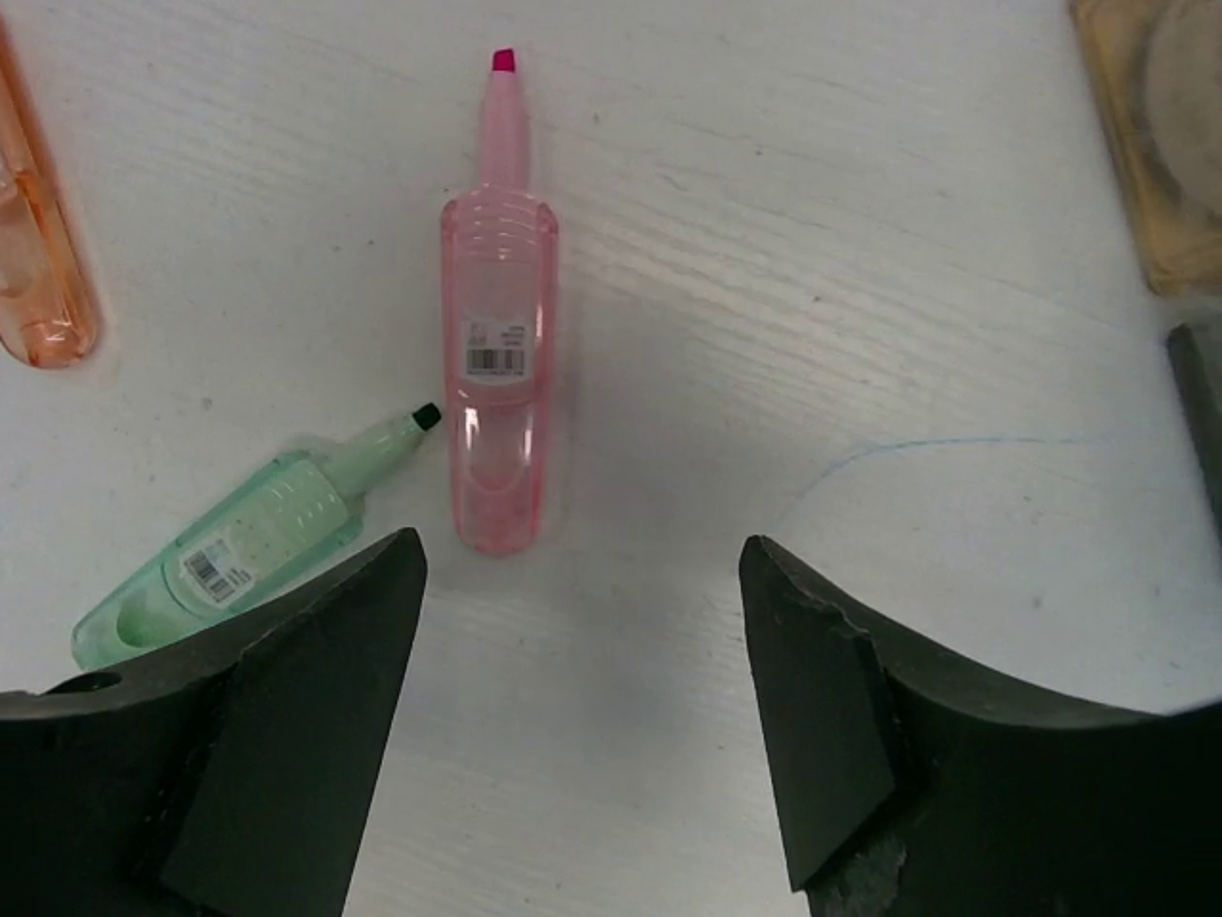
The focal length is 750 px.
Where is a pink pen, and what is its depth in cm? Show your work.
Location: (499, 230)
Edges: (500, 52), (500, 553)
Size in the image = 553 - 52 = 501 px
Actual size ≈ 11.7 cm
Distance from the camera = focal length · actual size / size in the image = 750 · 11.7 / 501 = 17.5 cm
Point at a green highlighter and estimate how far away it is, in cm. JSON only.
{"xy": [298, 511], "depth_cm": 18.2}
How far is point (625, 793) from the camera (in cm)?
20.5
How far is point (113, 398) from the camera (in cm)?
18.9
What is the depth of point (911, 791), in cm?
6.9
